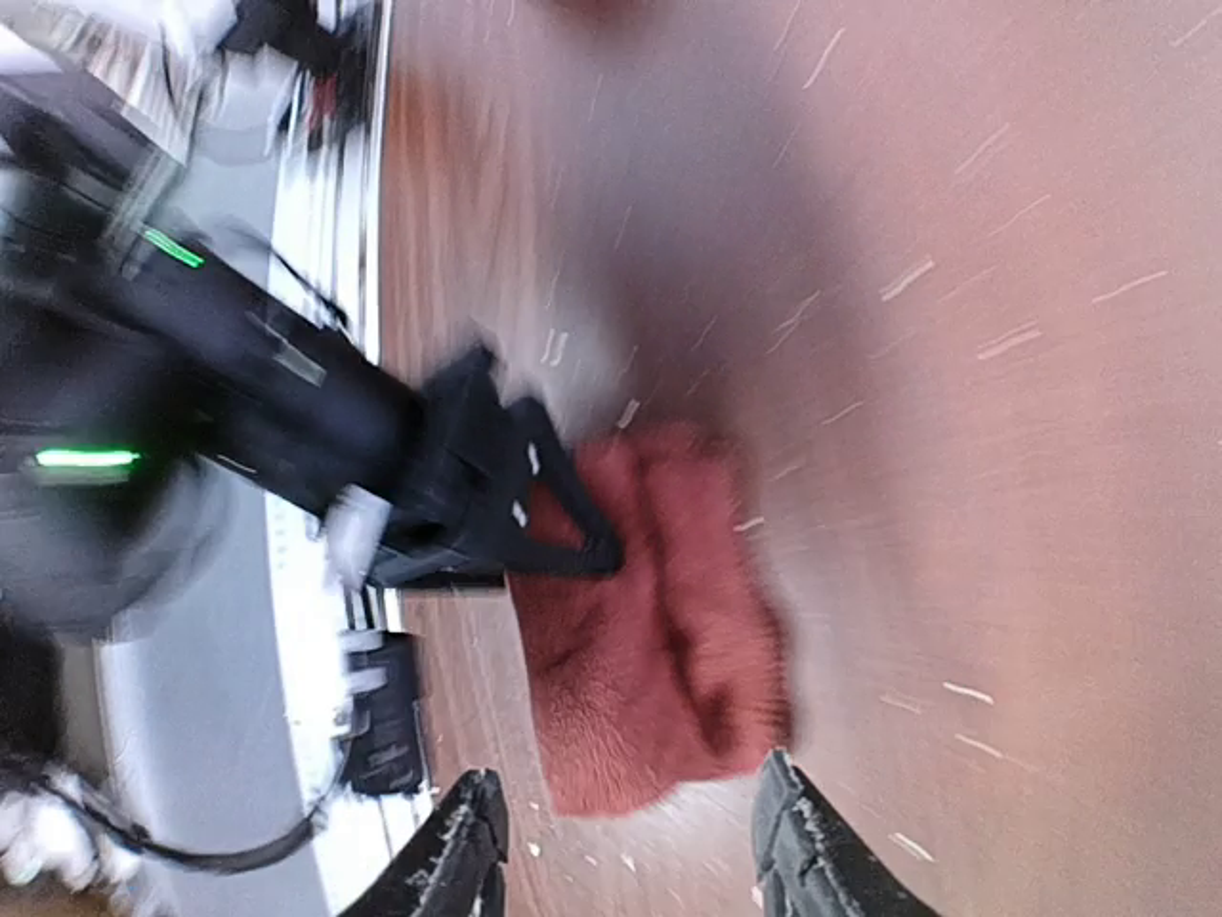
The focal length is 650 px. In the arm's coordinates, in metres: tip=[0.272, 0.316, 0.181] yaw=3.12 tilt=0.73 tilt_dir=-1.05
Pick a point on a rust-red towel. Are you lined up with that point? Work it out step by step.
Rust-red towel: pixel (655, 663)
Where the gripper would land if it went straight down: (805, 668)
Error right in the picture: about -0.052 m
Error up in the picture: about 0.005 m
Picture right, in the arm's axes = (cos(yaw), sin(yaw)) = (cos(3.12), sin(3.12)) = (-1.000, 0.022)
Picture up, in the arm's axes = (-sin(yaw), cos(yaw)) = (-0.022, -1.000)
Move = error right * picture right + error up * picture up = -0.052 * (-1.000, 0.022) + 0.005 * (-0.022, -1.000) = (0.052, -0.006) m
New position = tip + move = (0.272, 0.316) + (0.052, -0.006) = (0.324, 0.310) m
Distance to move = sqrt(0.052^2 + (-0.006)^2) = 0.052 m
Lined up (within 0.02 m)? 0.052 >= 0.02, so no
